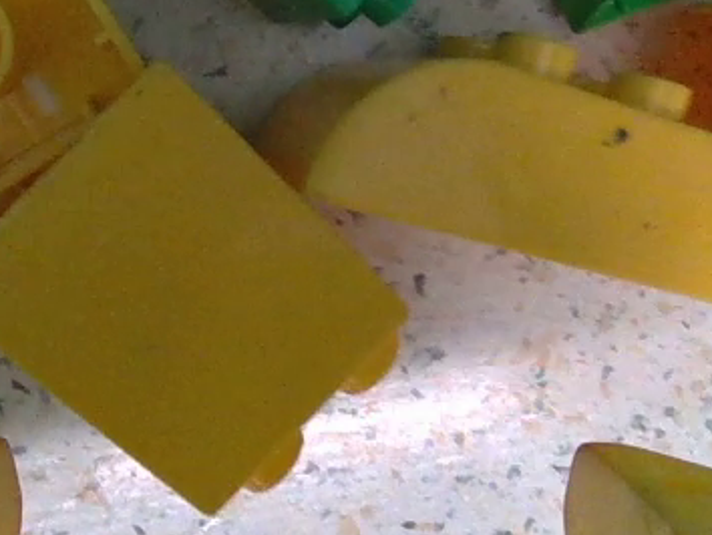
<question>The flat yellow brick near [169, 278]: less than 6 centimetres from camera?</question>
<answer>No.</answer>
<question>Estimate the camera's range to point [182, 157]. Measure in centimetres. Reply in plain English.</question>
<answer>The camera sees point [182, 157] at a depth of 7.4 centimetres.</answer>
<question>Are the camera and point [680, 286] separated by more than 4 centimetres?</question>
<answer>Yes.</answer>
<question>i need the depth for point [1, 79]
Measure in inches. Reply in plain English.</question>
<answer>In camera coordinates, point [1, 79] has a depth of 3.0 inches.</answer>
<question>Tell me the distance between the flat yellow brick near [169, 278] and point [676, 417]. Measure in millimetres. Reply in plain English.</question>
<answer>Between the flat yellow brick near [169, 278] and point [676, 417], the distance is 101 millimetres.</answer>
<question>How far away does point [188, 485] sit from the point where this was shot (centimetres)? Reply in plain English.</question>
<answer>The z-distance from the camera to point [188, 485] is 8.4 centimetres.</answer>
